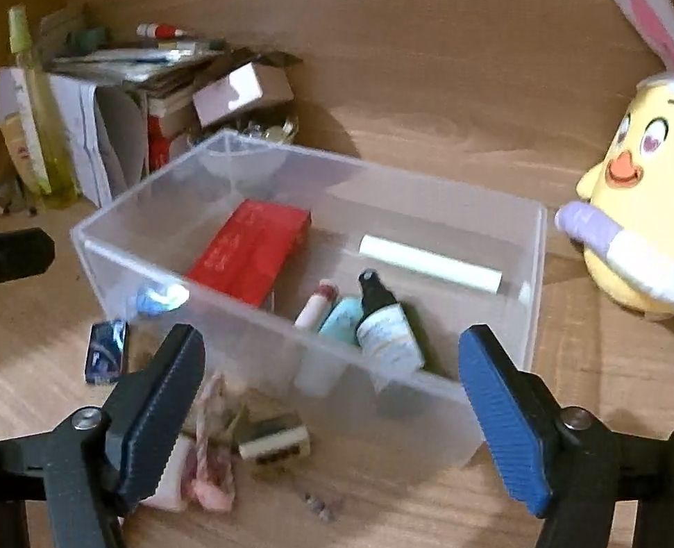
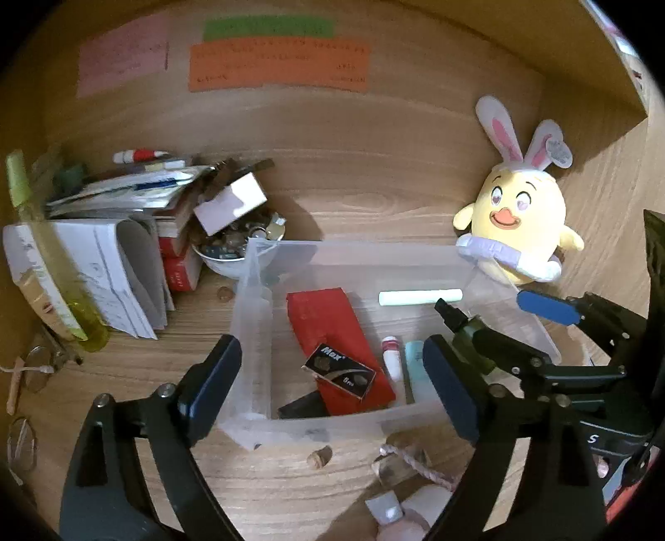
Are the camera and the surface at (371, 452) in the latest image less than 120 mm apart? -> no
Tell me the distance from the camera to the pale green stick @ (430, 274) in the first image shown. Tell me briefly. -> Somewhere near 310 mm.
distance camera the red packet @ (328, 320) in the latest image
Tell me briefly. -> Depth: 220 mm.
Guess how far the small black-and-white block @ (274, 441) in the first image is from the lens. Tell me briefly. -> Looks like 194 mm.
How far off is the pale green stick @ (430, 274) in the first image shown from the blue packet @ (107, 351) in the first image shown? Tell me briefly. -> Roughly 231 mm in a straight line.
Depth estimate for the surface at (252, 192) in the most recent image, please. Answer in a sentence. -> It's about 238 mm away.
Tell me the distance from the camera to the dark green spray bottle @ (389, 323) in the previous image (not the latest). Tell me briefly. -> About 230 mm.
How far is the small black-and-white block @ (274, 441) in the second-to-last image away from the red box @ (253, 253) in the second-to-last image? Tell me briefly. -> About 138 mm apart.
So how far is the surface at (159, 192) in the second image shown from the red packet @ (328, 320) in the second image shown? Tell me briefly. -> roughly 180 mm
